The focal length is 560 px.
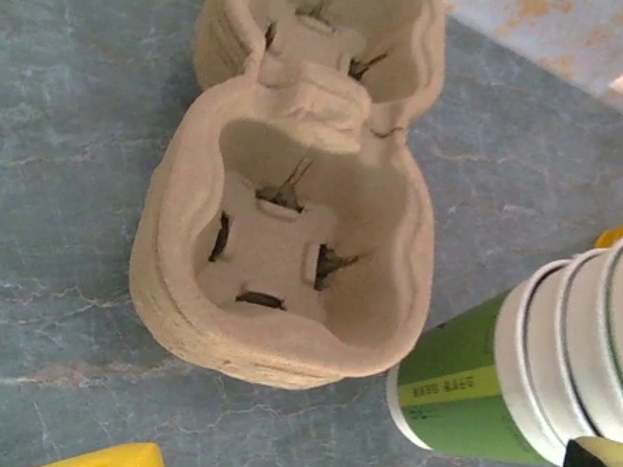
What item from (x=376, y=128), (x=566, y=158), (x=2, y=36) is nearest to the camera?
(x=376, y=128)

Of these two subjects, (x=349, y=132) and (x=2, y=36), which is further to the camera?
(x=2, y=36)

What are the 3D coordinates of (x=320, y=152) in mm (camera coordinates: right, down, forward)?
(4, -33, 229)

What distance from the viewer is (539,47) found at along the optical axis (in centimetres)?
48.4

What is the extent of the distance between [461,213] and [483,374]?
0.546ft

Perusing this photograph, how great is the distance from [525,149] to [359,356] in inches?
11.44

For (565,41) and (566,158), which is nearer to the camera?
(566,158)

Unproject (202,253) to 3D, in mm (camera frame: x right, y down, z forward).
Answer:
(-39, 7, 202)

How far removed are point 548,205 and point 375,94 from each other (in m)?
0.21

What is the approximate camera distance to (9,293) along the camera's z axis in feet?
0.76

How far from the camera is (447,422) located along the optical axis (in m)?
0.24

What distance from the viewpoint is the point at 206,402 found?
9.86 inches

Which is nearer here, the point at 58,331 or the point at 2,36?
the point at 58,331

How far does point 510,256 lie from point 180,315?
0.26 meters

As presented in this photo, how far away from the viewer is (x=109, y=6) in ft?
0.98

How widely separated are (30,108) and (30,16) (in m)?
0.05

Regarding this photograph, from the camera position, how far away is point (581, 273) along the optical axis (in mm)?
193

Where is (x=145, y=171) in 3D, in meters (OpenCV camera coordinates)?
(-0.079, -0.030, 0.276)

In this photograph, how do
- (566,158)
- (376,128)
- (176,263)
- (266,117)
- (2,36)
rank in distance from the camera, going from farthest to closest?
1. (566,158)
2. (2,36)
3. (376,128)
4. (266,117)
5. (176,263)

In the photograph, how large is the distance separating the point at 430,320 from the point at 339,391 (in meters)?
0.08

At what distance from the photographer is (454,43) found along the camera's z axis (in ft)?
1.39

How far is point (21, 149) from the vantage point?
0.25 m

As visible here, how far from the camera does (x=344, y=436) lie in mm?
274
